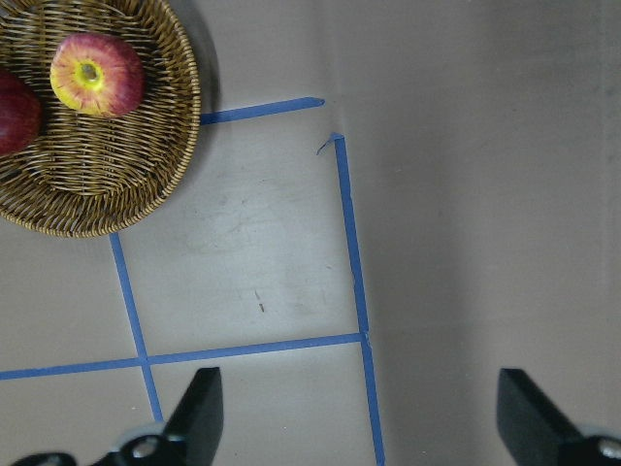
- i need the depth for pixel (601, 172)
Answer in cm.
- 40.9 cm.
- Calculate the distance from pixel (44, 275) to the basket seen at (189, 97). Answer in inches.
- 9.6 in.
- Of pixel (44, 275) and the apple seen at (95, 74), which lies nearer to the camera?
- The apple seen at (95, 74).
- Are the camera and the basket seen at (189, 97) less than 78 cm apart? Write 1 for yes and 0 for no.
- 1
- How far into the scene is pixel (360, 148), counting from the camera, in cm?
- 41.6 cm.
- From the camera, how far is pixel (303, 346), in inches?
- 18.2 in.
